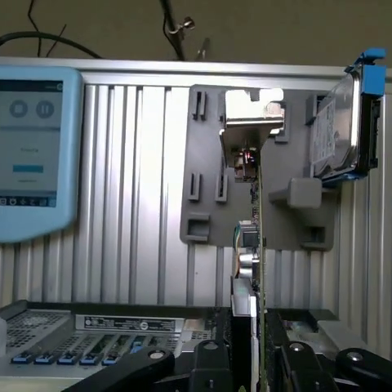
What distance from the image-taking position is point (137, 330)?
42.1 centimetres

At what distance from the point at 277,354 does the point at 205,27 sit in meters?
1.435

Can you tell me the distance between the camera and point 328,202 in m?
0.425

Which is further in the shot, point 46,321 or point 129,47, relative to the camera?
point 129,47

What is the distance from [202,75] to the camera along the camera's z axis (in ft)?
1.485

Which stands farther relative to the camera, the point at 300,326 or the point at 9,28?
the point at 9,28

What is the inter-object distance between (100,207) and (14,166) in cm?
11.6

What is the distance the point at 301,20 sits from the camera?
1304 mm

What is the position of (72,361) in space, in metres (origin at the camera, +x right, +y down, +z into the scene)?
(-0.110, 0.149, 0.294)

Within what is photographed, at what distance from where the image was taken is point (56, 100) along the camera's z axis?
1.402ft

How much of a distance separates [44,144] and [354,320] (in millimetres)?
474

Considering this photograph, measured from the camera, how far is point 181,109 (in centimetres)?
45.2

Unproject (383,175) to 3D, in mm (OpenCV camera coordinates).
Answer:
(261, -28, 427)

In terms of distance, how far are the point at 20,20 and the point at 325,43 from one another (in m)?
1.280

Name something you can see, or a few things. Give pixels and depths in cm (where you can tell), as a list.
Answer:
- grey fixture [205, 204]: 43.6 cm
- gpu [258, 245]
- teach pendant [9, 155]: 42.9 cm

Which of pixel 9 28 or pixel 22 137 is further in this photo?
pixel 9 28

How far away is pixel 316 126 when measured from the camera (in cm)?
39.4

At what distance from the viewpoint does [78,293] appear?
447 mm
